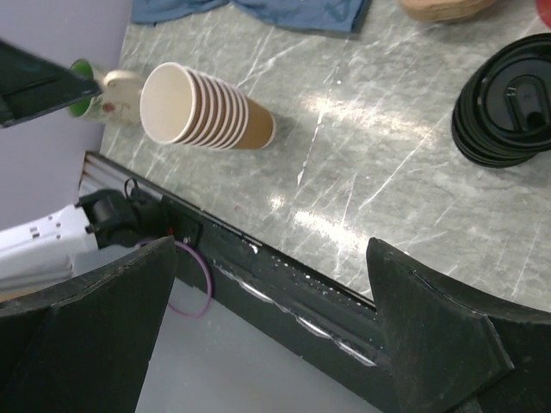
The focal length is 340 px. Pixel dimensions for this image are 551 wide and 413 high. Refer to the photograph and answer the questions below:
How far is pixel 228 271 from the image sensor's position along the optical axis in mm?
556

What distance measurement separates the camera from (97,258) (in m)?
0.743

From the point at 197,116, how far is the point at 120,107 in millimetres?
344

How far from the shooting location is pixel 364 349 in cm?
43.9

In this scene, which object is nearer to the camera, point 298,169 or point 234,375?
point 298,169

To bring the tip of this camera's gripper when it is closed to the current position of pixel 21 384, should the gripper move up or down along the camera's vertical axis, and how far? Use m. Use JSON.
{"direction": "down", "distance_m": 0.016}

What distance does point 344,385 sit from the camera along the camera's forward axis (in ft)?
1.483

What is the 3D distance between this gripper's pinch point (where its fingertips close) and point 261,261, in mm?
383

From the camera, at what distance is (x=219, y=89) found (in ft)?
1.264

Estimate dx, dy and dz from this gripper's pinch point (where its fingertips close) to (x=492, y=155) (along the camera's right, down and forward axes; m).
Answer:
(0.193, -0.063, 0.151)

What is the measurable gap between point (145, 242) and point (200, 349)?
8.28 inches

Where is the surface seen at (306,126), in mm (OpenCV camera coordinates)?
(35, -113, 486)

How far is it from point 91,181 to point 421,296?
0.824 metres

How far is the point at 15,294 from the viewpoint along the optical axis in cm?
72.9

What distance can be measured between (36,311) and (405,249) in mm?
403

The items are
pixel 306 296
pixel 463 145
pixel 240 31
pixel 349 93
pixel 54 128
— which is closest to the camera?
pixel 463 145

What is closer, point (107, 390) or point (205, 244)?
point (107, 390)

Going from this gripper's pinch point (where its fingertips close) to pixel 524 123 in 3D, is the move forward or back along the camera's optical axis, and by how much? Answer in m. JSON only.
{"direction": "forward", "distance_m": 0.130}

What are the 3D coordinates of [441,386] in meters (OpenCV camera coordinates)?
(0.038, 0.043, 0.079)

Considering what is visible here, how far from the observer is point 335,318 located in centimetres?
46.1

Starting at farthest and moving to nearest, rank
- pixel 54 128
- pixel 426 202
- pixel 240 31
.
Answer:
pixel 54 128, pixel 240 31, pixel 426 202

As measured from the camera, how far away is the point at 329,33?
467 millimetres

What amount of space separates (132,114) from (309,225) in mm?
419

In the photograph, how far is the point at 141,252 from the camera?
0.403 ft

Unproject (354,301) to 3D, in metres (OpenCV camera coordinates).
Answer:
(0.096, 0.128, 0.448)

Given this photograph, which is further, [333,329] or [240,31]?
[240,31]

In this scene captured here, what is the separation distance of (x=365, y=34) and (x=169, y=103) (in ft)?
0.875
